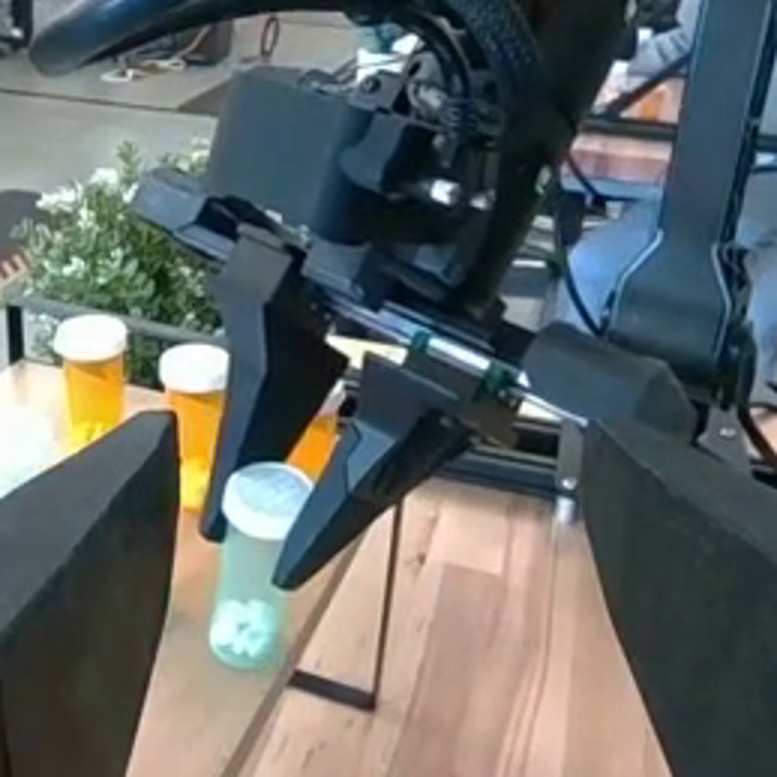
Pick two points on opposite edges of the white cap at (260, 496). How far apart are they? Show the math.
Physical size ≈ 2.2 cm
Edges: (228, 480), (298, 515)
Apparent size = √((298 − 228)² + (515 − 480)²) = 78 px
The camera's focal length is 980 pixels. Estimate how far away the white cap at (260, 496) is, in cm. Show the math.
Distance = focal length × physical size ÷ apparent size = 980 × 2.2 ÷ 78 = 27.6 cm
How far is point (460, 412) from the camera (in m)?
0.252
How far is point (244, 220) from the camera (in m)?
0.290
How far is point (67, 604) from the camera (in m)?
0.067
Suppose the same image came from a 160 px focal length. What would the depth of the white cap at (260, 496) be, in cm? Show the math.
Distance = focal length × physical size ÷ apparent size = 160 × 2.2 ÷ 78 = 4.5 cm
